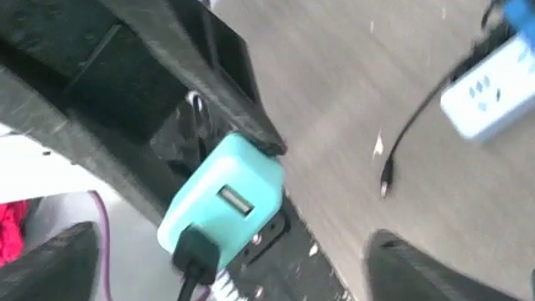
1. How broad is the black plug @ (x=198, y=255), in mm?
Roughly 14 millimetres.
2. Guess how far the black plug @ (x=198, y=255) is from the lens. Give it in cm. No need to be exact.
The camera is 16 centimetres from the black plug @ (x=198, y=255).
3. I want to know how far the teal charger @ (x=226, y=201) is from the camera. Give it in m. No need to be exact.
Looks like 0.17 metres.
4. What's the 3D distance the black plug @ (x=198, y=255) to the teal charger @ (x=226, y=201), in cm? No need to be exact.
Around 2 centimetres.
